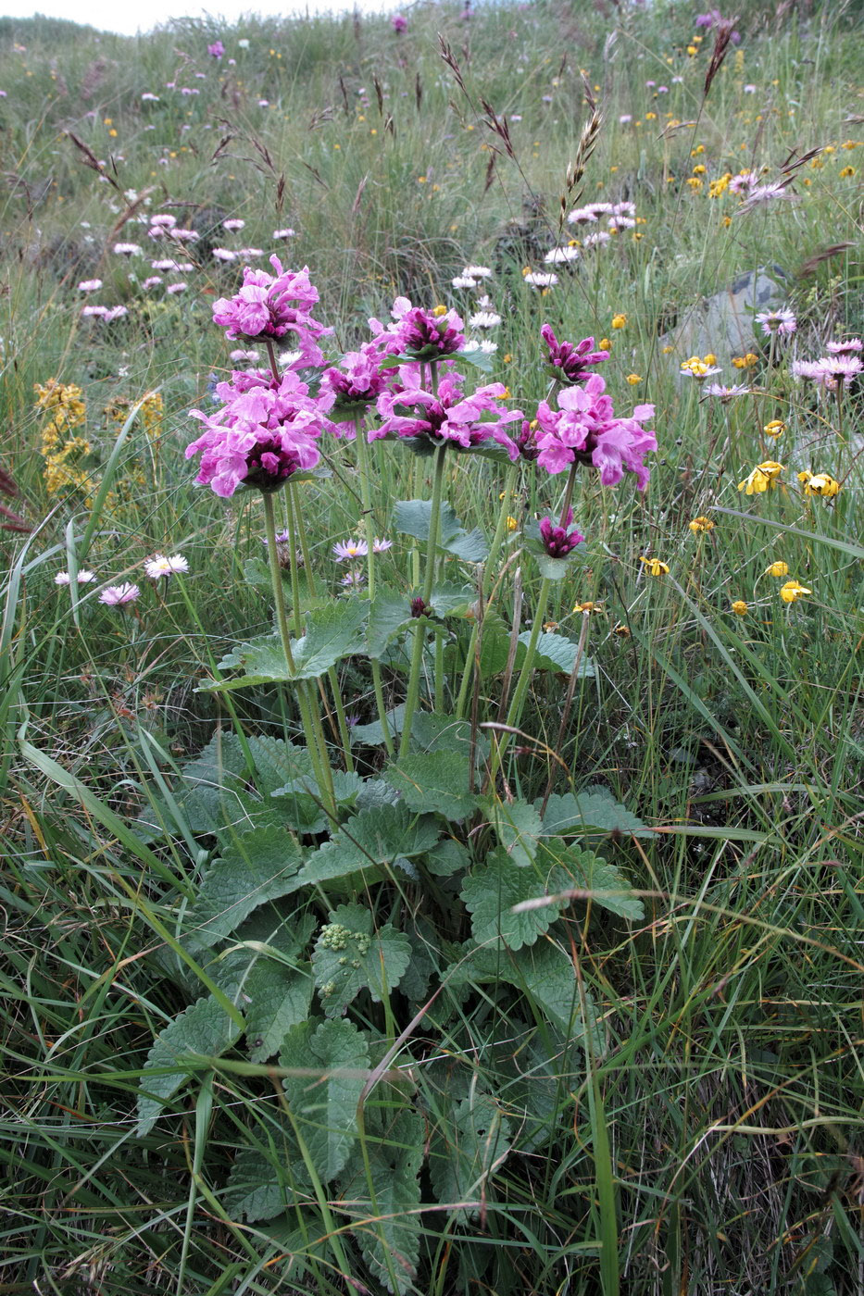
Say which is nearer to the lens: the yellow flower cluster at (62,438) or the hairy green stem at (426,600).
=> the hairy green stem
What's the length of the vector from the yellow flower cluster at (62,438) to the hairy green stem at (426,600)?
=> 19.6 inches
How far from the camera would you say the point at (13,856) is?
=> 19.5 inches
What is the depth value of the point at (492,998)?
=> 18.7 inches
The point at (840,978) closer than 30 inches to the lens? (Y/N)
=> Y
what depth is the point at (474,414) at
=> 17.8 inches
